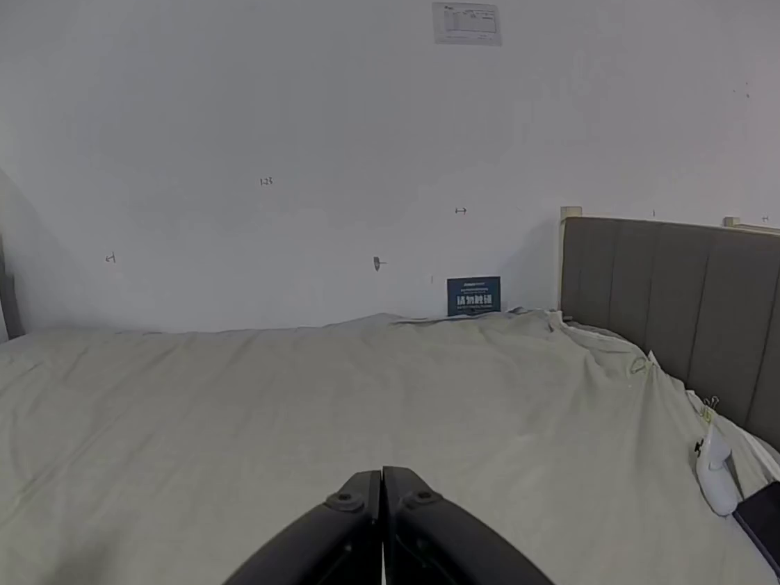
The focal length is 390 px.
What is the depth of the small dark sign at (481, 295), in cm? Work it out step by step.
Real span ≈ 17.2 cm
Endpoints: (448, 297), (500, 295)
Apparent span = √((500 - 448)² + (297 - 295)²) = 52 px
Depth = focal length × real span / apparent span = 390 × 17.2 / 52 = 129.0 cm
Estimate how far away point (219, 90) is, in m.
1.100
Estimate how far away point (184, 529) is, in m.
0.370
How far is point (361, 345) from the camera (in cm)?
96.3
